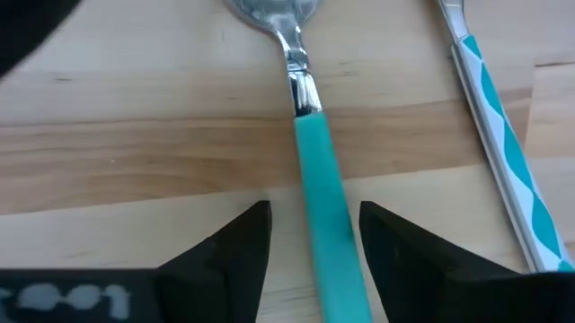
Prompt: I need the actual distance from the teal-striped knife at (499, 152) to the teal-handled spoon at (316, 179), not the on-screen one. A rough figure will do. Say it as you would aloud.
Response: Seven centimetres.

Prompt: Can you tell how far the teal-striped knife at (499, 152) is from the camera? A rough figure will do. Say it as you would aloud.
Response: Eleven centimetres.

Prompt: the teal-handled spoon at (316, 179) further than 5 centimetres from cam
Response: Yep.

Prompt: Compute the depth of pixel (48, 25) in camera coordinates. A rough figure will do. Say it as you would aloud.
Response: Nine centimetres.

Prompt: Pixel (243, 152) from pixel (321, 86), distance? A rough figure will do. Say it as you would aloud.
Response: Four centimetres.

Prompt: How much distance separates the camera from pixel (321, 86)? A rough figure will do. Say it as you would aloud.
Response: Ten centimetres.

